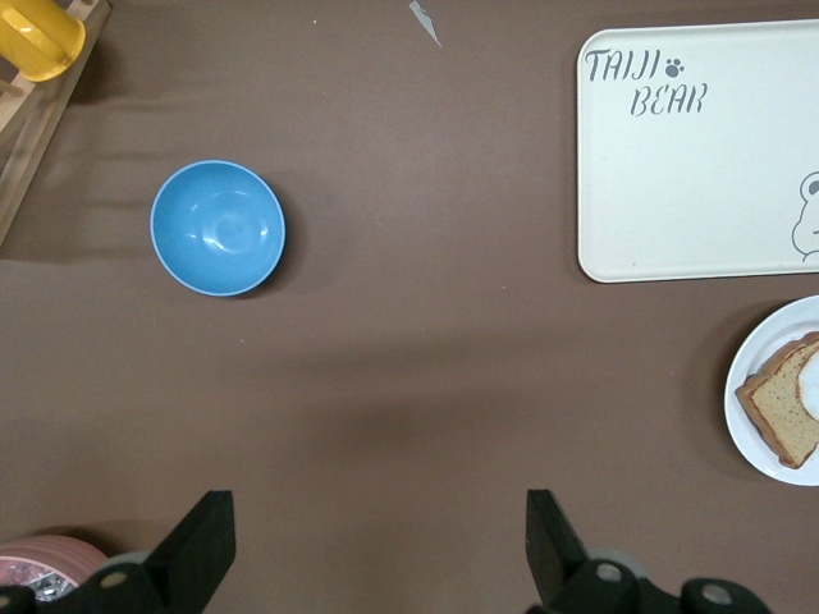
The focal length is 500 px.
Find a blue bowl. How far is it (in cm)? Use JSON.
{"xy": [218, 218], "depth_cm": 52.9}
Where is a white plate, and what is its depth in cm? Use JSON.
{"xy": [795, 320], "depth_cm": 55.0}
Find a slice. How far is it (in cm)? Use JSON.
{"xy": [772, 402], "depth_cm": 54.1}
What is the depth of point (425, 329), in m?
0.560
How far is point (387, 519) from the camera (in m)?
0.589
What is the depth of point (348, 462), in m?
0.579
